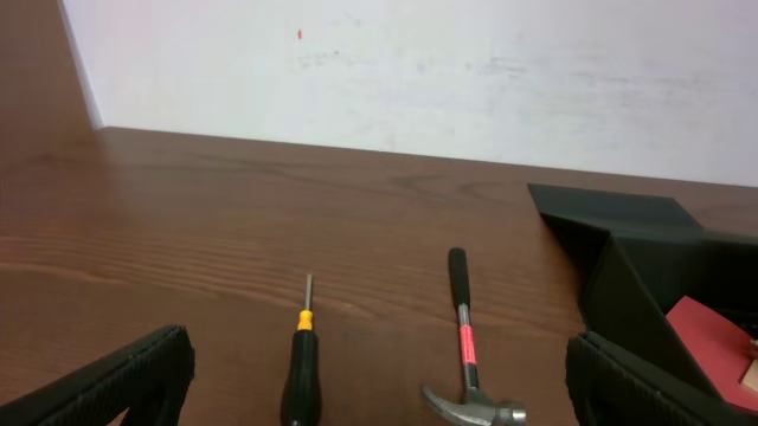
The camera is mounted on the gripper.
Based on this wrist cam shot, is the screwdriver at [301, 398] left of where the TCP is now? yes
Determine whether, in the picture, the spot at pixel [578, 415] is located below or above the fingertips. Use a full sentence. In the picture, the spot at pixel [578, 415] is below the fingertips.
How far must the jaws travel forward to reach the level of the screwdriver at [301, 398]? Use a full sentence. In the pointing direction, the distance still to close between the jaws and the screwdriver at [301, 398] is 3.7 inches.
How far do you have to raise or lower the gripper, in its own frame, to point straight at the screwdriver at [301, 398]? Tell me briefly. Move 5.4 inches down.
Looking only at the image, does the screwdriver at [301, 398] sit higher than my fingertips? No.
